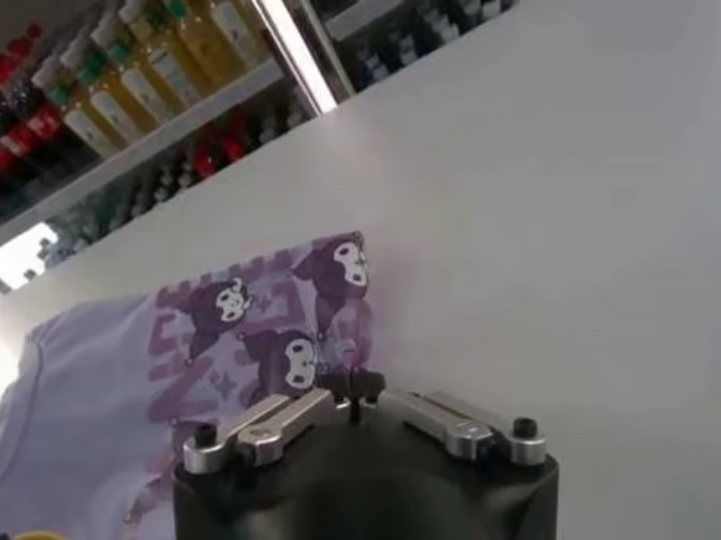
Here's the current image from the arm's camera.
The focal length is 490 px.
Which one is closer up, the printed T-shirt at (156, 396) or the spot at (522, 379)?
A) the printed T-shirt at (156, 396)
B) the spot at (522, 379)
B
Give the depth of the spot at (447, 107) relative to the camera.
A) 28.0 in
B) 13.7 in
B
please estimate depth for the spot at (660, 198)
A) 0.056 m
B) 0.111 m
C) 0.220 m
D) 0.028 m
C
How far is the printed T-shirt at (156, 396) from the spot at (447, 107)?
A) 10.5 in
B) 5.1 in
A
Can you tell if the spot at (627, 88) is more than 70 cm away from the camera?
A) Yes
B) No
B
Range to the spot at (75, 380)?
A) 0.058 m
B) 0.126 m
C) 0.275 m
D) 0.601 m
C
